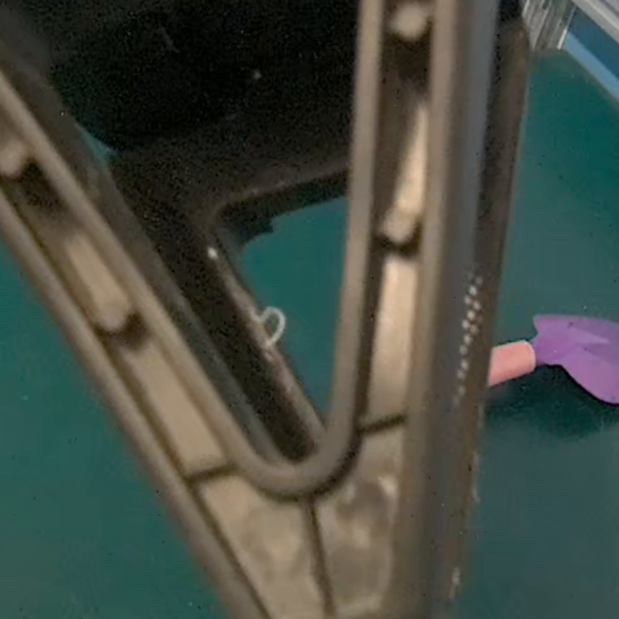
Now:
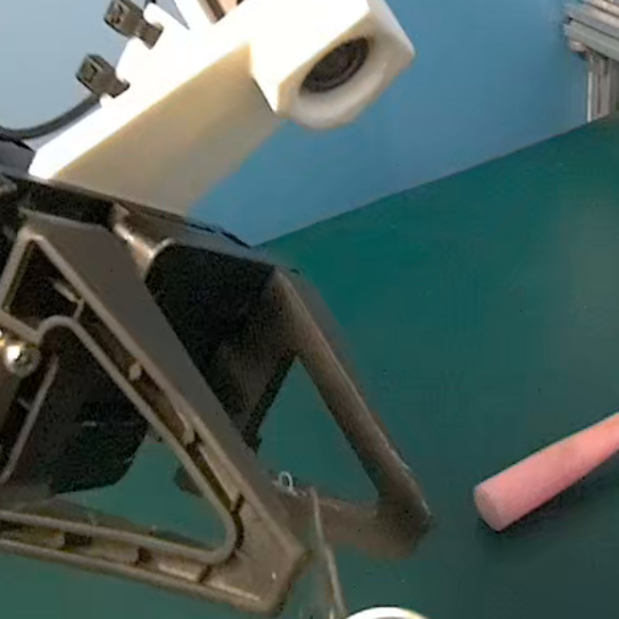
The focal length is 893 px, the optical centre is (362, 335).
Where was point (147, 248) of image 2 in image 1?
moved
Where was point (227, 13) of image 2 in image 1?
moved
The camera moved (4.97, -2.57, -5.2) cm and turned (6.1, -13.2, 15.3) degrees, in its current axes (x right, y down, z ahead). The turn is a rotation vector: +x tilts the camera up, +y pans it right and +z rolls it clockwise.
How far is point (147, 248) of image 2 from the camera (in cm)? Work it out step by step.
In image 1: it moved, so can't triangulate
Estimated depth ≈ 20.5 cm
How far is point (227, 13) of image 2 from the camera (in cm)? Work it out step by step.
In image 1: it moved, so can't triangulate
Estimated depth ≈ 20.2 cm
